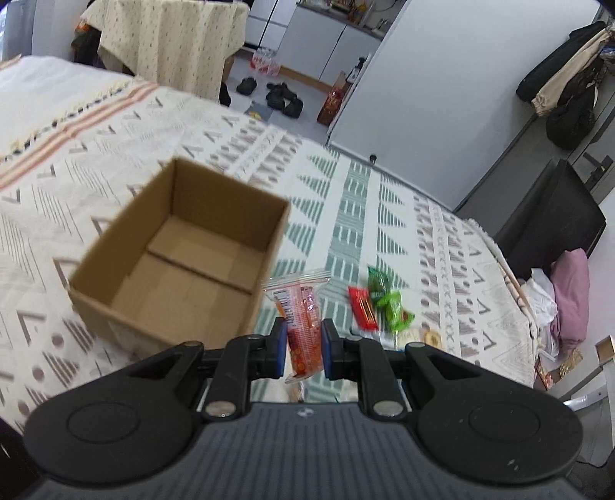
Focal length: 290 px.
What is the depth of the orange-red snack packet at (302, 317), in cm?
15.8
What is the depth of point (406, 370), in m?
0.088
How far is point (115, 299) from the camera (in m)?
0.253
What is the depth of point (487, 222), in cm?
131.8
